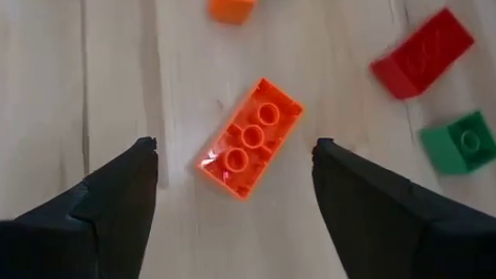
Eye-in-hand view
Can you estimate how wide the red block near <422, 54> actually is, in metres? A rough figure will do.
0.03 metres.

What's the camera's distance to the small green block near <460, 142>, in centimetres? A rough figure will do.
21 centimetres.

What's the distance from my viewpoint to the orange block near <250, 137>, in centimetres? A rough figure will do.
19 centimetres.

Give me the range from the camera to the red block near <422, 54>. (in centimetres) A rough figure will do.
22 centimetres.

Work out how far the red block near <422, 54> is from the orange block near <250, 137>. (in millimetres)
128 millimetres.

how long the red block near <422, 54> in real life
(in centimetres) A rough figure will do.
7 centimetres.

